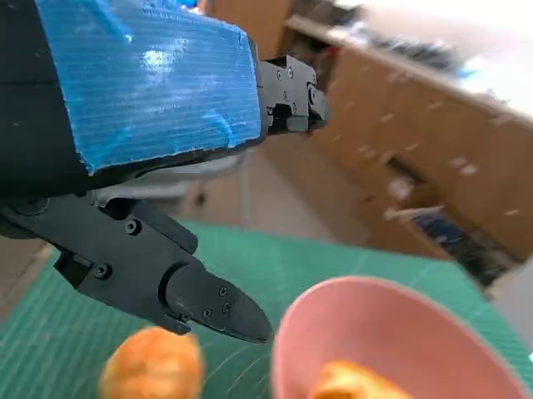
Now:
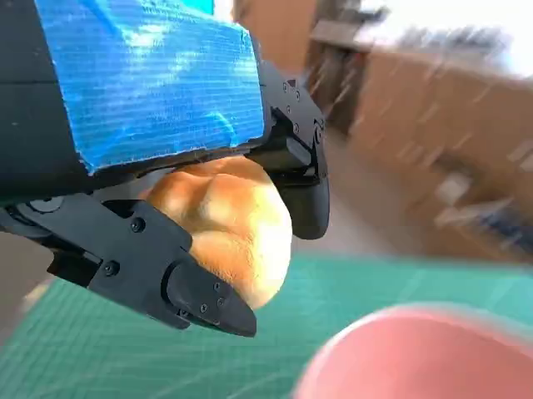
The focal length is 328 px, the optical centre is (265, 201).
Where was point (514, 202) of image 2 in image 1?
[449, 204]
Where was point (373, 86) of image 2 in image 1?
[341, 81]
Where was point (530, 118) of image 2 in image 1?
[471, 131]
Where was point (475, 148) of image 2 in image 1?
[424, 152]
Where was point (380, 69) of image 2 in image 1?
[349, 66]
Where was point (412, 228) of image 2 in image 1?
[362, 219]
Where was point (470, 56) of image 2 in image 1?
[430, 67]
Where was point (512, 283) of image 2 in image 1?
[433, 268]
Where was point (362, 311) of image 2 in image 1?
[317, 281]
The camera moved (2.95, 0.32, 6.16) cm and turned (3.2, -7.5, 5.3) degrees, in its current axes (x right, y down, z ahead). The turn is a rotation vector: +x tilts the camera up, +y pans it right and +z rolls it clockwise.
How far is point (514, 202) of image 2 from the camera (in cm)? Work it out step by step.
Same point in image 1: (449, 204)
Lens distortion: small
Corrected for the turn = (449, 204) rotated by (-3.2, 7.5, -5.3) degrees = (511, 203)
Disparity in x = 511 - 514 = -3 px, too small to triangulate
Depth by eye ≈ 141.3 cm
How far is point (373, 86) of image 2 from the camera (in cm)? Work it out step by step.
Same point in image 1: (341, 81)
Lens distortion: small
Corrected for the turn = (341, 81) rotated by (-3.2, 7.5, -5.3) degrees = (375, 89)
Disparity in y = 89 - 86 = 3 px, too small to triangulate
Depth by eye ≈ 227.4 cm
